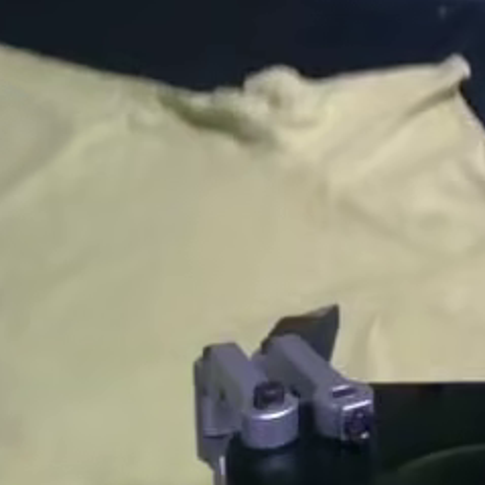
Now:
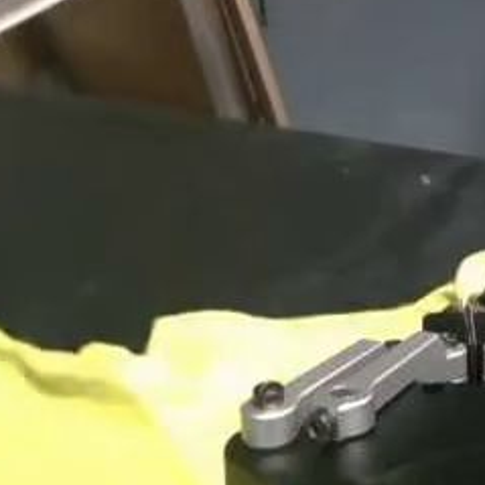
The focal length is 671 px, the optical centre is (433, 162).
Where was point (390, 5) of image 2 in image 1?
out of view
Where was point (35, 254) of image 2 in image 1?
[175, 47]
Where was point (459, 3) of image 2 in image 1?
out of view
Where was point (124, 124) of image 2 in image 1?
out of view
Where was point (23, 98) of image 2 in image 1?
out of view
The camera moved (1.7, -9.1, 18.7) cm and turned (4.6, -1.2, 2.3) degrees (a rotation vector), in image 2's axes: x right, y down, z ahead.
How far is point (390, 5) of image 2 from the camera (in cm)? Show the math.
In image 1: out of view, so can't triangulate
Depth ≈ 258.8 cm
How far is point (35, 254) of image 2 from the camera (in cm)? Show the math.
In image 1: (175, 47)
Lens distortion: small
Corrected for the turn = (175, 47) rotated by (-4.6, 1.2, -2.3) degrees = (190, 112)
Disparity in x = 190 - 35 = 155 px
Pixels from centre = 190 - 433 = -243 px
Depth = (focal length × move right - pixels from centre × move ahead) / disparity = (671 × 1.7 - (-243) × 18.7) / 155 = (1140.7 - (-4544.1)) / 155 = 5684.8 / 155 = 36.7 cm
